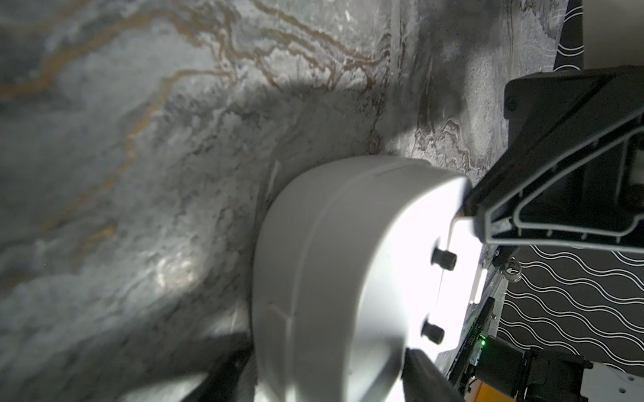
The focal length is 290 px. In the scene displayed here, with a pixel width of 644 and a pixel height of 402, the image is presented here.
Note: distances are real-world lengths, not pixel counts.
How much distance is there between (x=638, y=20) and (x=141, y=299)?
0.21 m

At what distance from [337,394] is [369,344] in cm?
1.4

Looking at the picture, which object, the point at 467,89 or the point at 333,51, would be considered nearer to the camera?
the point at 333,51

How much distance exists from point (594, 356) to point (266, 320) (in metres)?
0.85

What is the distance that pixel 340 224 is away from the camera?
0.08 metres

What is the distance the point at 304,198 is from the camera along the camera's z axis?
84mm

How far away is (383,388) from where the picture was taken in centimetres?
8.8

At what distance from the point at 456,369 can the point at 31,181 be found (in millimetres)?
494

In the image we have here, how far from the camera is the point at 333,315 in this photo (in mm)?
70

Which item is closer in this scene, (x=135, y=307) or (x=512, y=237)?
(x=135, y=307)

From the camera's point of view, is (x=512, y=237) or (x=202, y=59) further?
(x=512, y=237)

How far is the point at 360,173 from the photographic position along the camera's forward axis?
0.298ft

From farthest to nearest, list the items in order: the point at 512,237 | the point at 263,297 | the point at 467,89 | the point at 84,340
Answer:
the point at 467,89, the point at 512,237, the point at 263,297, the point at 84,340

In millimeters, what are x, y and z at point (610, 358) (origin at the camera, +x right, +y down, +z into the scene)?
(606, 309, 587)

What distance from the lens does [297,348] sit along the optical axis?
0.08 meters

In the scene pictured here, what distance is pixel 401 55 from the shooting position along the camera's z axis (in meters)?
0.12

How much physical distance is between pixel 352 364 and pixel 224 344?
3.9 centimetres

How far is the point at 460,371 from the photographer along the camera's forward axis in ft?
1.36

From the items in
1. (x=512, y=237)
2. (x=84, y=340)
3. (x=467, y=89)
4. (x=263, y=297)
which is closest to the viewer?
(x=84, y=340)

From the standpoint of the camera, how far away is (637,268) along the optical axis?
1.736 ft

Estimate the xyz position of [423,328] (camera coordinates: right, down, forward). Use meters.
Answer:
(0.038, 0.045, 0.107)

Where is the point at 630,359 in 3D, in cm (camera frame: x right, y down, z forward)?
(62.1, 30.0, 56.2)

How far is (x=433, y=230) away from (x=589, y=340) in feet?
2.60
